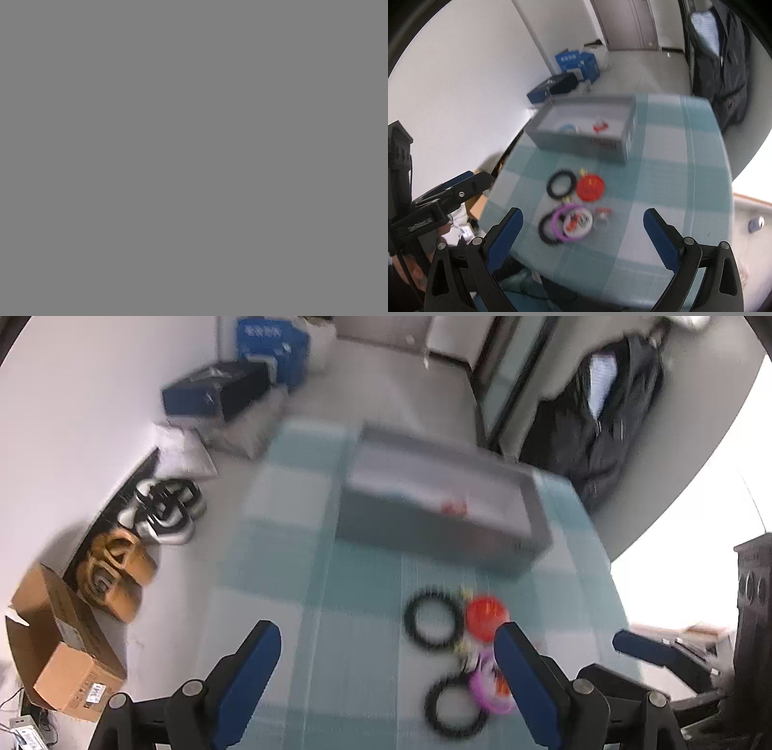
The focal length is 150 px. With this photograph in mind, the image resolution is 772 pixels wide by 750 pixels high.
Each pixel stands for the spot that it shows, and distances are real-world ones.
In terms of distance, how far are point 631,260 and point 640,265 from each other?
1.3 centimetres

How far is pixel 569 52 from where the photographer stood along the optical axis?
39.69 inches

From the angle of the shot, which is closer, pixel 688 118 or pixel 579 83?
pixel 688 118

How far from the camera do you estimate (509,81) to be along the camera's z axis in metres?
0.84

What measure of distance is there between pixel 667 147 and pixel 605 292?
0.744 feet

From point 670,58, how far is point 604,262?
2135 millimetres

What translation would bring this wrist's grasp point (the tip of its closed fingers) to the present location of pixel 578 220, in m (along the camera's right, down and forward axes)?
(-0.008, 0.032, 0.050)

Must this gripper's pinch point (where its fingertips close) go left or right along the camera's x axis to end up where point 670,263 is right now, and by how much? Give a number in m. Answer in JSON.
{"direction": "right", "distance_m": 0.048}

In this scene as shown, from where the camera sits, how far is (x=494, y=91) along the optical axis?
77.5 cm

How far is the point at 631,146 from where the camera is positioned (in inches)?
9.08

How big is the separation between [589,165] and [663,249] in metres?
0.18

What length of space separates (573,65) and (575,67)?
0.074 feet

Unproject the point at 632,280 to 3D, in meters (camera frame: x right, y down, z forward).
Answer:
(0.057, 0.134, 0.129)

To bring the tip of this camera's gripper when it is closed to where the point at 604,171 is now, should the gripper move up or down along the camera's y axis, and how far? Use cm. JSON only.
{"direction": "up", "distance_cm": 2.9}

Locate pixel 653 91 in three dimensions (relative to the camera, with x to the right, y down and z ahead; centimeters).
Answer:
(54.2, -58.4, 95.9)

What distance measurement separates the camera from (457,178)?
0.16 m

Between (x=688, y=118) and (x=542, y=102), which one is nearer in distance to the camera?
(x=688, y=118)

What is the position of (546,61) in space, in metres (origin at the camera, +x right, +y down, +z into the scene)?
(-0.341, -0.952, 1.064)

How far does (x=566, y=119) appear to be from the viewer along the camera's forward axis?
318mm

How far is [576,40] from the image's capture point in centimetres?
128.7

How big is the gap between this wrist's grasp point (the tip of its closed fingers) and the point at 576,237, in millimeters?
60

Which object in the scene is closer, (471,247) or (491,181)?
(471,247)

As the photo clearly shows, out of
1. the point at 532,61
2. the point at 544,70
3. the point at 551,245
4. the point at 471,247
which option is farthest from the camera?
the point at 544,70

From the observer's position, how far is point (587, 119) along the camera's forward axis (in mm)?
296

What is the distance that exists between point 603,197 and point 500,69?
108.7 centimetres

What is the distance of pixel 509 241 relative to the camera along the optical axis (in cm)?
8.0

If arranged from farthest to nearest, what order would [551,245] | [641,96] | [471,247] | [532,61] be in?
1. [532,61]
2. [641,96]
3. [551,245]
4. [471,247]
